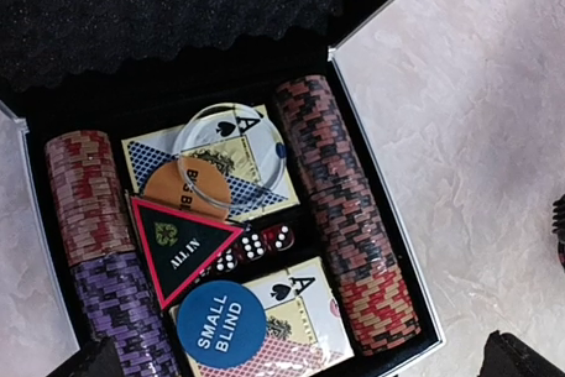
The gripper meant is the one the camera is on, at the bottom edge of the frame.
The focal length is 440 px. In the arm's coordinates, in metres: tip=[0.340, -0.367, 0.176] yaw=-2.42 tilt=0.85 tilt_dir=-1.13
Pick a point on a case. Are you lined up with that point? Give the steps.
Case: at (151, 94)
Going straight down, the gripper lands at: (223, 333)
Offset right in the picture ≈ -0.046 m
Offset up in the picture ≈ 0.129 m
Picture right, in the arm's axes = (cos(yaw), sin(yaw)) = (cos(-2.42), sin(-2.42)) = (-0.751, -0.661)
Picture up, in the arm's axes = (-sin(yaw), cos(yaw)) = (0.661, -0.751)
Move = offset right × picture right + offset up × picture up = -0.046 × (-0.751, -0.661) + 0.129 × (0.661, -0.751) = (0.120, -0.066) m
Target = tip + move = (0.340, -0.367) + (0.120, -0.066) = (0.460, -0.433) m
Distance to move = √(0.120² + (-0.066)²) = 0.137 m
Lined up (within 0.02 m)? 0.137 ≥ 0.02, so no
